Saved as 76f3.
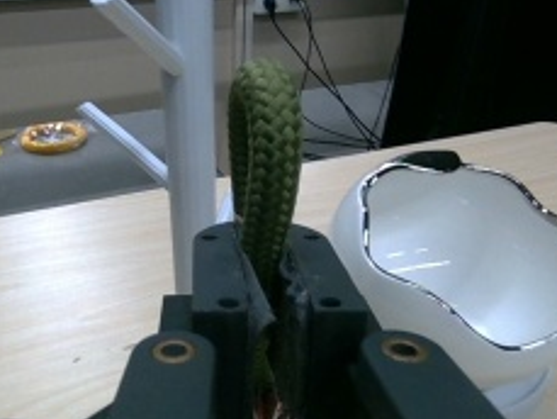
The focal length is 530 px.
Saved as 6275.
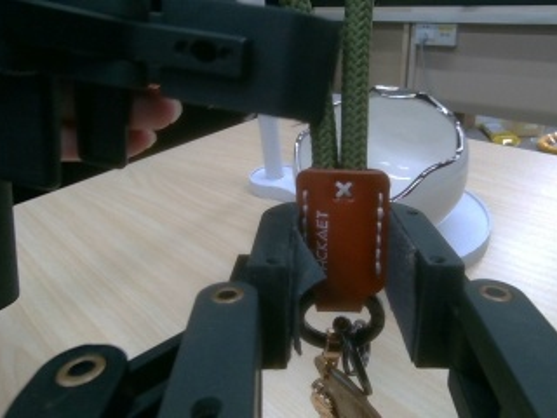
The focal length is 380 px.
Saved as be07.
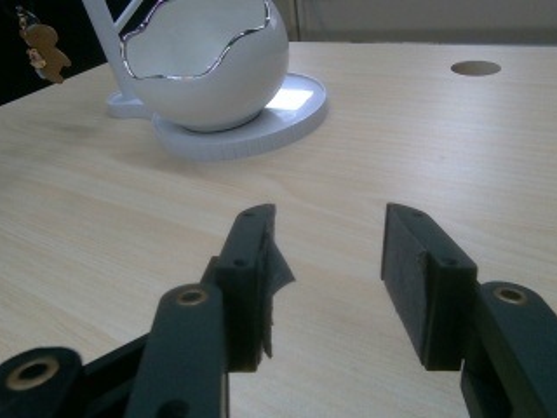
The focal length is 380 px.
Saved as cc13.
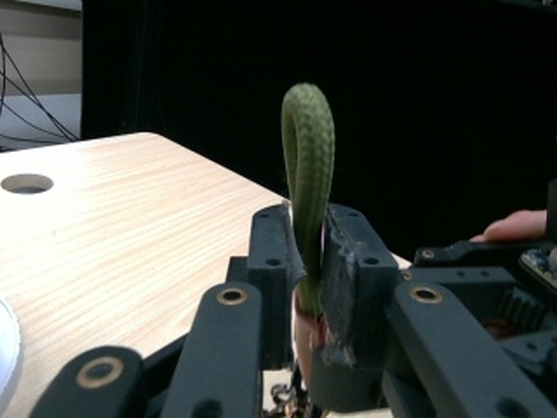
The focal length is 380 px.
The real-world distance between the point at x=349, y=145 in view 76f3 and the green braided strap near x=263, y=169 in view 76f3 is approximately 208.5 centimetres.
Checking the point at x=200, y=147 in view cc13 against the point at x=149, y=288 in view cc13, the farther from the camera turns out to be the point at x=200, y=147 in view cc13.
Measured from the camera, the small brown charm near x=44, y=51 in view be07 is 38.4 centimetres away.
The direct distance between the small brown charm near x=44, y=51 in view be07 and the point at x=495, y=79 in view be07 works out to 44.9 centimetres.
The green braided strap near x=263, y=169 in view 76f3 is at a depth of 8.6 centimetres.
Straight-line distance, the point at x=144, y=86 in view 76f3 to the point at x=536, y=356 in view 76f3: 153.5 centimetres.
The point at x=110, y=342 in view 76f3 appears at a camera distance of 32.4 centimetres.
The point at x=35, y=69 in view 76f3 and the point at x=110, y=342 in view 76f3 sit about 133.0 centimetres from each other.
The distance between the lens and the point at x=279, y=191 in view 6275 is 40.0 centimetres.
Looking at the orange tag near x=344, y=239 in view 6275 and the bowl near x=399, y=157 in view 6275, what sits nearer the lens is the orange tag.
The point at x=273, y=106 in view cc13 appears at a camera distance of 110.6 centimetres.
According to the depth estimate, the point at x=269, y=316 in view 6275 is 7.4 centimetres from the camera.
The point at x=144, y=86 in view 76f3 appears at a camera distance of 162.0 centimetres.
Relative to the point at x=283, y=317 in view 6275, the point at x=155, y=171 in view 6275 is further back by 42.4 centimetres.
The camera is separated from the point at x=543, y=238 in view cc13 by 16.2 centimetres.
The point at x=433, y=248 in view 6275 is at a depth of 7.8 centimetres.
